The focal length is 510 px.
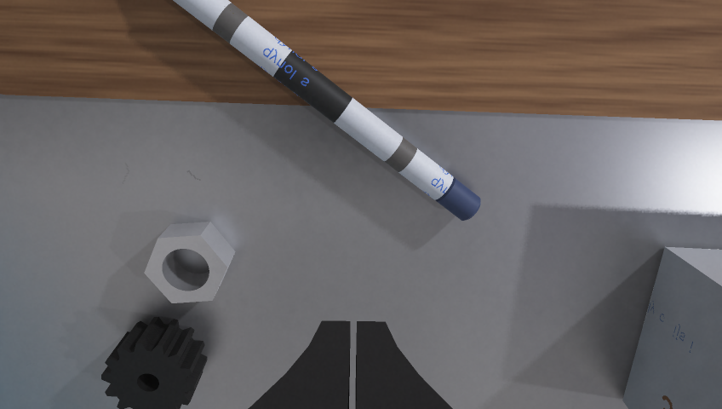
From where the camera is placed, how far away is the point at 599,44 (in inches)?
6.70

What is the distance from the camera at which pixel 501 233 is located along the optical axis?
193mm

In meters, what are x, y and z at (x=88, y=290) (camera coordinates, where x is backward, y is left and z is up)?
(-0.197, 0.105, -0.033)

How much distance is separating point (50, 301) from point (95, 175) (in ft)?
0.186

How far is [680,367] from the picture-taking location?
183 millimetres

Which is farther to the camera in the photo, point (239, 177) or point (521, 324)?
point (521, 324)

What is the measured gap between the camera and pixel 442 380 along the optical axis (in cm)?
21.4

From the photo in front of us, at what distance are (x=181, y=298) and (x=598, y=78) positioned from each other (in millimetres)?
165

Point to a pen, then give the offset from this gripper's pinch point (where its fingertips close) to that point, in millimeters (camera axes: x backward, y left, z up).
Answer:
[334, 103], offset (-73, 7, 59)

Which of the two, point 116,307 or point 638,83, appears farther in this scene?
point 116,307

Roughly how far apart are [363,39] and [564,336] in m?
0.142

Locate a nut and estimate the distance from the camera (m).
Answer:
(181,279), 0.189 m

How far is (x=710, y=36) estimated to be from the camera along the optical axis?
0.170 meters

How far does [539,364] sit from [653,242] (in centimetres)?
6.7

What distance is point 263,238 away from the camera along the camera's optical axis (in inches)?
7.54

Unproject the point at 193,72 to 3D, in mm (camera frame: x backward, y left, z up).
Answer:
(-171, 56, 44)

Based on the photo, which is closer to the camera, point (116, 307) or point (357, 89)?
point (357, 89)

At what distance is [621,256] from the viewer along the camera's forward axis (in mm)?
197

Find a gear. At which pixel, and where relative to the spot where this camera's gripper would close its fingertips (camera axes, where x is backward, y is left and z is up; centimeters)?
[158,359], offset (-9.5, 7.3, -3.1)

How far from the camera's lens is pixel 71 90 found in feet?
0.563
